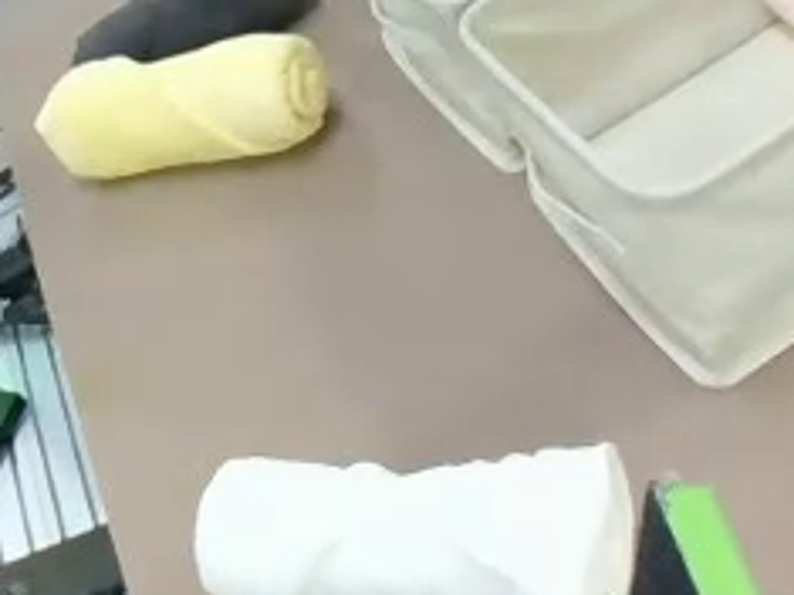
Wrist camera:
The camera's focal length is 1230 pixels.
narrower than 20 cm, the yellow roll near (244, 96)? Yes.
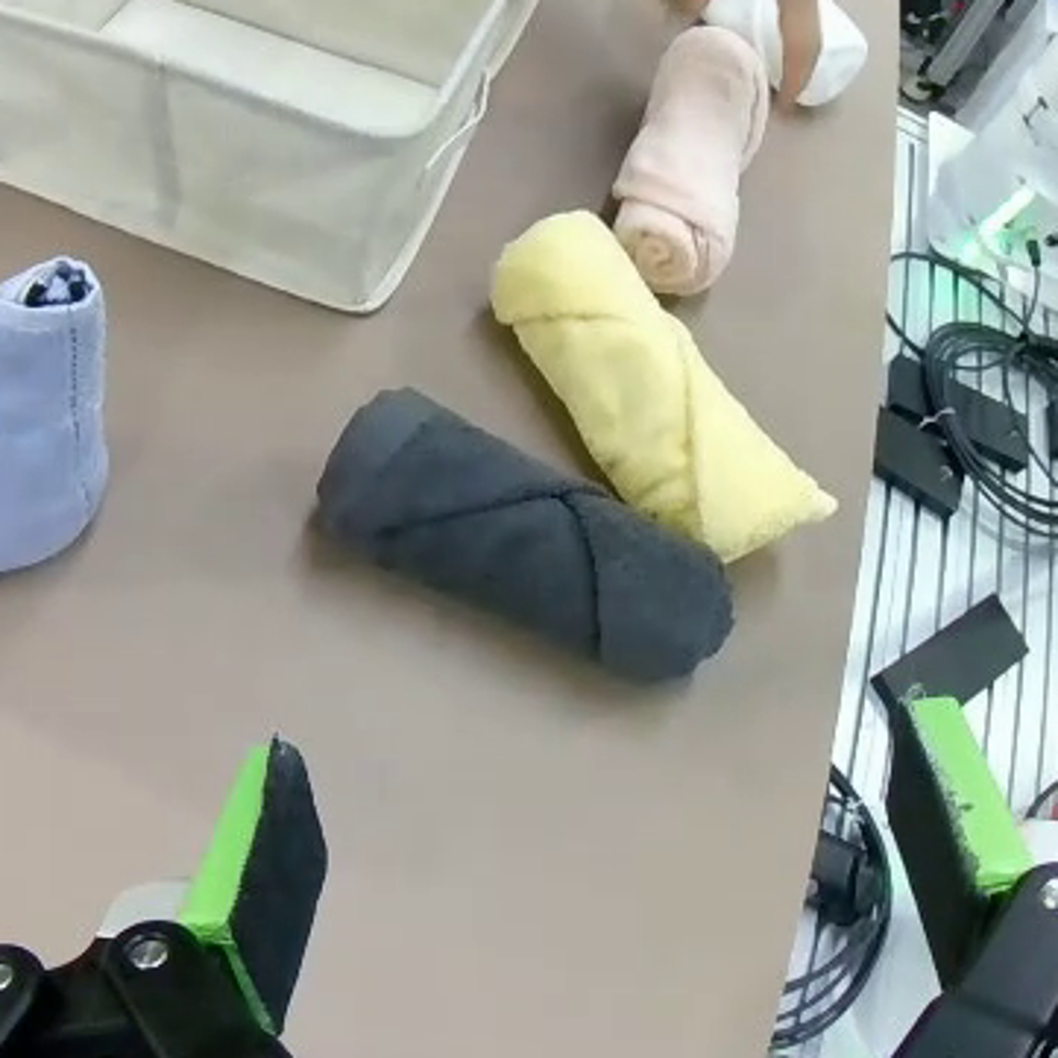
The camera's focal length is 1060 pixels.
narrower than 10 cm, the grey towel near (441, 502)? Yes.
